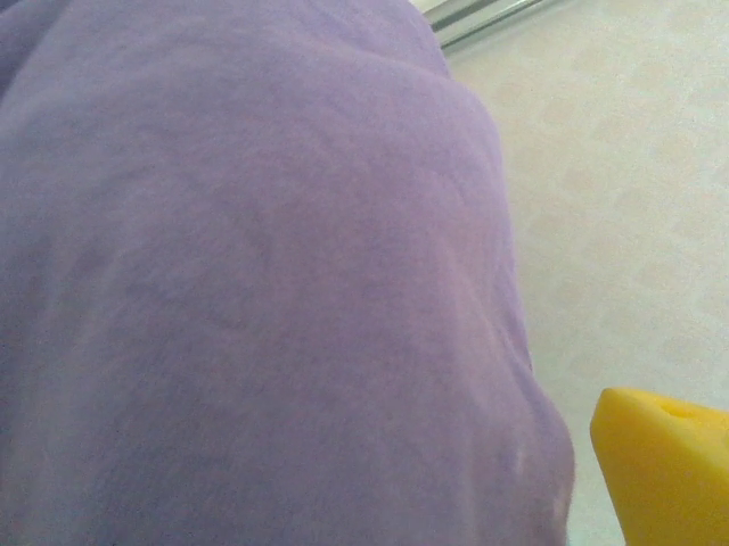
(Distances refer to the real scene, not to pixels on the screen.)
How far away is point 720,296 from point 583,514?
230 millimetres

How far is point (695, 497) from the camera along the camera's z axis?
6.7 centimetres

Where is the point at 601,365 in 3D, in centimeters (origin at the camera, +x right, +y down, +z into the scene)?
(21.6, 8.6, 40.1)

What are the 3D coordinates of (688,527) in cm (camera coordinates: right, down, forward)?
(5.1, 4.0, 6.9)

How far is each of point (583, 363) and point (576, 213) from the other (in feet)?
0.452

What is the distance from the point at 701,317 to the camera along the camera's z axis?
370 mm

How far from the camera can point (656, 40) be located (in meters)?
0.374

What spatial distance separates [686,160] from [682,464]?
1.287 ft

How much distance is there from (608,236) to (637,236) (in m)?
0.022

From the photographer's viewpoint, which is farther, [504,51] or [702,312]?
[504,51]

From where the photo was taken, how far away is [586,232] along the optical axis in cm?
40.2

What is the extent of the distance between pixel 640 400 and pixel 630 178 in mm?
371

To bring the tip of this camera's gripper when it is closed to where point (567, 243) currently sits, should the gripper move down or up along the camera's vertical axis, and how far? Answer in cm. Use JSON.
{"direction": "up", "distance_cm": 5.5}

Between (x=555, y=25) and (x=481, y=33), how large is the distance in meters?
0.066

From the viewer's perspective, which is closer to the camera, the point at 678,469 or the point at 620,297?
the point at 678,469

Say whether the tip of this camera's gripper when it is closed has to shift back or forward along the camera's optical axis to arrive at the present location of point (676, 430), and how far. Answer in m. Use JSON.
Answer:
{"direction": "back", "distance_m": 0.023}

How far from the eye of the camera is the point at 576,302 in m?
0.407

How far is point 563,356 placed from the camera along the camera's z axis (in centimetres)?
41.4

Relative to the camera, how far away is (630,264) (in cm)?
38.9

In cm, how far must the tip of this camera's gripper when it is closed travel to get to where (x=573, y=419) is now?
38.8

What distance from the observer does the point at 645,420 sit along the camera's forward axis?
7.8 cm

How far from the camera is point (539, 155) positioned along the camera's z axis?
0.415 m

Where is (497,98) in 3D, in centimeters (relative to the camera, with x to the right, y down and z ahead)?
(13.0, -16.7, 42.8)

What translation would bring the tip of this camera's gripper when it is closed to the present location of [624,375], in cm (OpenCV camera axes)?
(23.2, 6.4, 29.8)

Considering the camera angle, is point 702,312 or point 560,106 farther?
point 560,106
